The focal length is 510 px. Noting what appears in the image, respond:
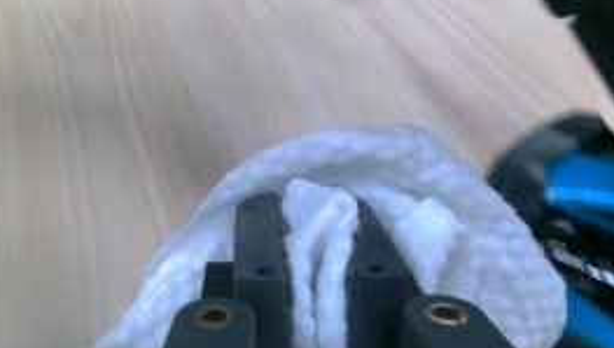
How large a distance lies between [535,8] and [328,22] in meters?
0.087

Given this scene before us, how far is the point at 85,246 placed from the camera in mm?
157

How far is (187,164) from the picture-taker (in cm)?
17.8

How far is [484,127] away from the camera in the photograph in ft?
0.611

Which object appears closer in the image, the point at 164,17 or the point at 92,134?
the point at 92,134

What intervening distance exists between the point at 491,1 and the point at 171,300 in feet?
0.669

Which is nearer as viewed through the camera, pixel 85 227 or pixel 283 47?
pixel 85 227

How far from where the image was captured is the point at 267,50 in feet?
0.714

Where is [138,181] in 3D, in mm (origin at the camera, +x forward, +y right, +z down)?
(174, -59, 2)

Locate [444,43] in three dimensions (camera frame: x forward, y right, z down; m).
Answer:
(0.217, 0.055, -0.053)

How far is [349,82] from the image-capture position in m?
0.203

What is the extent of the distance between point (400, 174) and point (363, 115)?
0.102m

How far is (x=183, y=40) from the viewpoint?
223mm

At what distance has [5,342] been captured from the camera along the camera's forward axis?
0.447ft

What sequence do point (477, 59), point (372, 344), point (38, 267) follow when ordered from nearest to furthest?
point (372, 344) < point (38, 267) < point (477, 59)

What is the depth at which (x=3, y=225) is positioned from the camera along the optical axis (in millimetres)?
162

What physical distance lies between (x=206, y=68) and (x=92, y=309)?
0.360 ft

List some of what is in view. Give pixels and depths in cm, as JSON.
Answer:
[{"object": "white wipe", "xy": [412, 230], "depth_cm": 8.6}]
